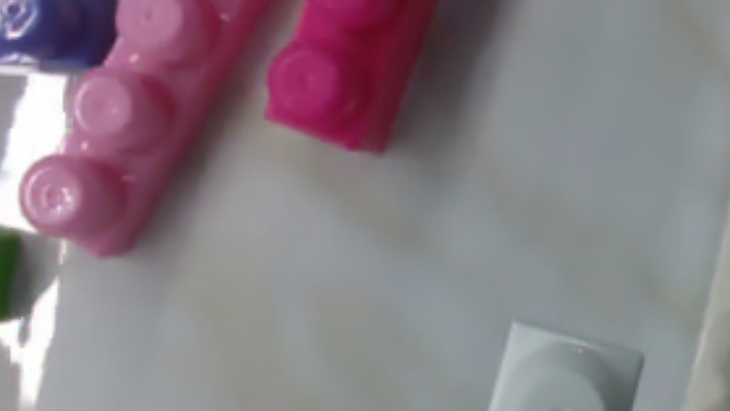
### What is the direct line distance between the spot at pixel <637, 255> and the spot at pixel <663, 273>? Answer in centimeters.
1.1 centimetres

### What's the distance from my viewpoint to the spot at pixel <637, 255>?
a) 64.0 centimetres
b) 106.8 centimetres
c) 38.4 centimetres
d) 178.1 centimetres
c

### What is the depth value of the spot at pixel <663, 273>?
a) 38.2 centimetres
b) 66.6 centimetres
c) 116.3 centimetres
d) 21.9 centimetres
a

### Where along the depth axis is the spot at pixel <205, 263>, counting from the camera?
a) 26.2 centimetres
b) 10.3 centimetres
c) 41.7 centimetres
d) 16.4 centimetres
c

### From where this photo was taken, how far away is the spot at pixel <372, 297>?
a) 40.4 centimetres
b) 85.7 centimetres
a

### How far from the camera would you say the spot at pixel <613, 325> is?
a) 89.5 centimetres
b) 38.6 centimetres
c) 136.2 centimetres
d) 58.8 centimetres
b

